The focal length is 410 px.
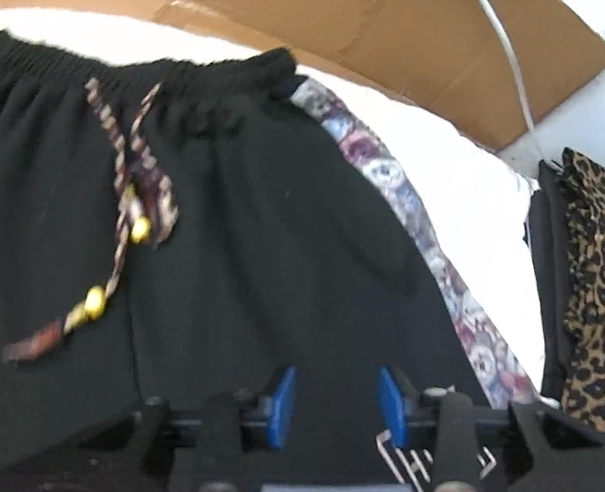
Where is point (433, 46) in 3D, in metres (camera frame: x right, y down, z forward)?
(0.135, -0.218, 0.385)

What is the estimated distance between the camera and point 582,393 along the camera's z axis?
28.5cm

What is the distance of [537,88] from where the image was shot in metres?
0.346

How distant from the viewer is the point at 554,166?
396 mm

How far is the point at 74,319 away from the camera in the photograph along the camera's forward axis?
0.189 meters

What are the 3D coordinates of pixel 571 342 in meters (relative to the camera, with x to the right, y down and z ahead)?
(0.257, 0.089, 0.320)

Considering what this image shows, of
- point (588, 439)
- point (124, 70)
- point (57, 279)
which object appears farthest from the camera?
point (124, 70)

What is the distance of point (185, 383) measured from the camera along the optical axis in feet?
0.651

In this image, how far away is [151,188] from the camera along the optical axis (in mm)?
231

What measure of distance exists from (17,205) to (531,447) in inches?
10.49

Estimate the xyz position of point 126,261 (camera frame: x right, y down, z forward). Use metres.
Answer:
(-0.099, 0.007, 0.213)

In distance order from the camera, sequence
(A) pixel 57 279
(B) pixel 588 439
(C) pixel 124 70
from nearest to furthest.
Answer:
(B) pixel 588 439 < (A) pixel 57 279 < (C) pixel 124 70

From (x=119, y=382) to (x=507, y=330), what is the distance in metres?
0.304

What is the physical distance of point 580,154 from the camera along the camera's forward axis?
1.179 feet

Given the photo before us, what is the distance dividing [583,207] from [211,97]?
0.371m

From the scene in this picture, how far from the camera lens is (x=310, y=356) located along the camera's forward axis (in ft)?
0.770

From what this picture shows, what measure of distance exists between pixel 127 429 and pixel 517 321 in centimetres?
34.1

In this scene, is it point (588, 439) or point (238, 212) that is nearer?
point (588, 439)

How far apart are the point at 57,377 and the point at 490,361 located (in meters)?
0.294

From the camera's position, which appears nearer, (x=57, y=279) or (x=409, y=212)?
(x=57, y=279)

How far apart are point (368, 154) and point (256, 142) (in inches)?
4.21

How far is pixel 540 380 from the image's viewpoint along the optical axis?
1.005 ft

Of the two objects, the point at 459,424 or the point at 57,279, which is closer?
the point at 459,424
